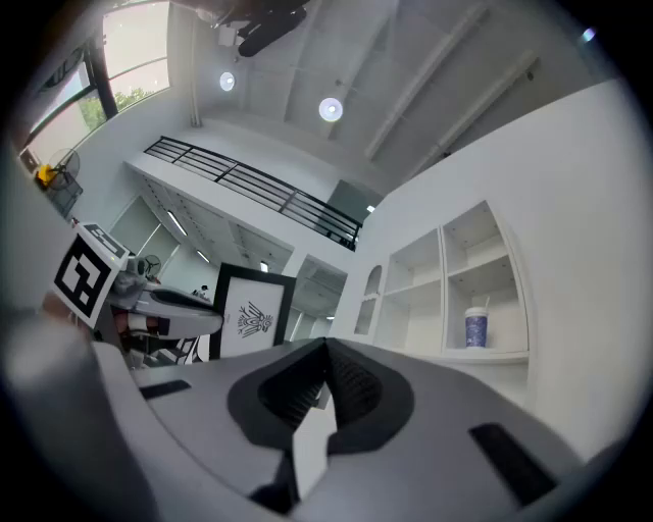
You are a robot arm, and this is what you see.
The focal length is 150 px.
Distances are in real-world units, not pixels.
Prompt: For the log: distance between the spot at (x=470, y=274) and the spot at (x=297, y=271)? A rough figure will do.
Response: It's about 2.1 meters.

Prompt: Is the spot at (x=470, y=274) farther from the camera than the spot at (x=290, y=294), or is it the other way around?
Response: The spot at (x=470, y=274) is the more distant one.

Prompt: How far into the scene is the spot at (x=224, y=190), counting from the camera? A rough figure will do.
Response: Roughly 2.3 meters.

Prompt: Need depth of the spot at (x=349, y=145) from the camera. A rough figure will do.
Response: Around 3.4 meters.

